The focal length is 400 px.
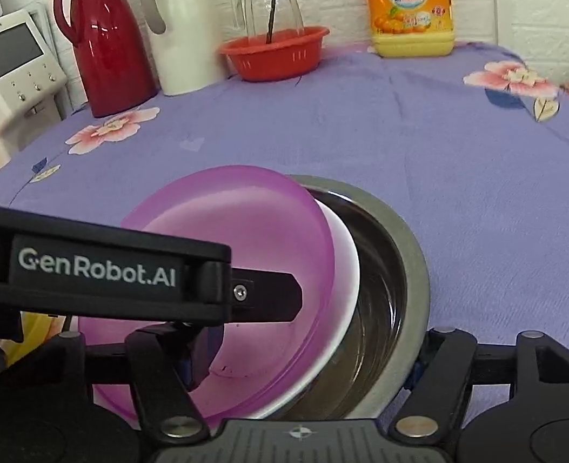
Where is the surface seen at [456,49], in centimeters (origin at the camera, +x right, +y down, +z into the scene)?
(30.8, -32.5, 62.4)

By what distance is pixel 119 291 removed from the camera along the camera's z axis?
3.04 inches

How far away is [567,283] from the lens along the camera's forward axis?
0.182 meters

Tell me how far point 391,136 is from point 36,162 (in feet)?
1.685

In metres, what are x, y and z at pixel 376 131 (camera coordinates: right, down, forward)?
(0.090, -0.098, 0.383)

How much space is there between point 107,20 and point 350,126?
0.512 metres

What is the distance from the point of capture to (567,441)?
1.73 inches

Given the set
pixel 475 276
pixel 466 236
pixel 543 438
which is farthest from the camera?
pixel 466 236

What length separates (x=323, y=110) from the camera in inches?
17.95

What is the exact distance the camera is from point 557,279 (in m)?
0.186

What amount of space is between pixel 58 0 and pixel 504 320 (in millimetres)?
758

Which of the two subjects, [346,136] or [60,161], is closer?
[346,136]

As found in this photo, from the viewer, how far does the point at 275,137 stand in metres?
0.417

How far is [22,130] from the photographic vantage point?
0.732 metres

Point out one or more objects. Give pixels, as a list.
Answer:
- translucent glossy plastic purple bowl (243, 248)
- shiny metal basin (389, 291)

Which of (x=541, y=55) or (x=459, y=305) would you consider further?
(x=541, y=55)

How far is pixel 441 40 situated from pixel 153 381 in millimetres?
680

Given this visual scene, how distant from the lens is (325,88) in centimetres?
52.8
